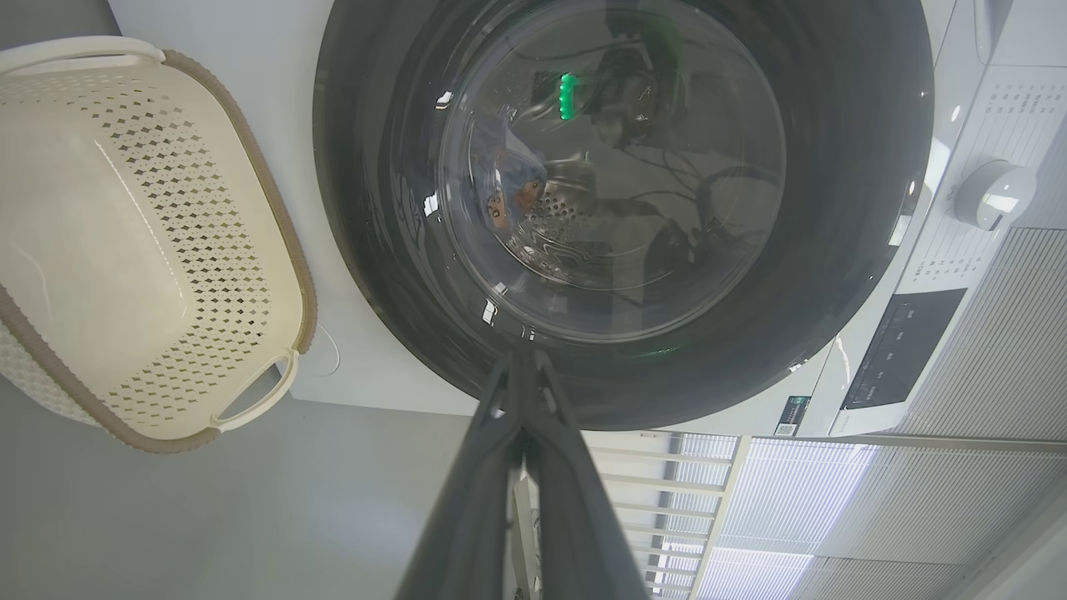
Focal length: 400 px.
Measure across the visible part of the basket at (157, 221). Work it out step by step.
Physical size ≈ 29.6 cm
Opposite edges: (157, 50), (157, 451)
Apparent size = 451 − 50 = 401 px
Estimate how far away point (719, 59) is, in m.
0.287
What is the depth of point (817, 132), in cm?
27.9
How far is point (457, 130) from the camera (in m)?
0.340
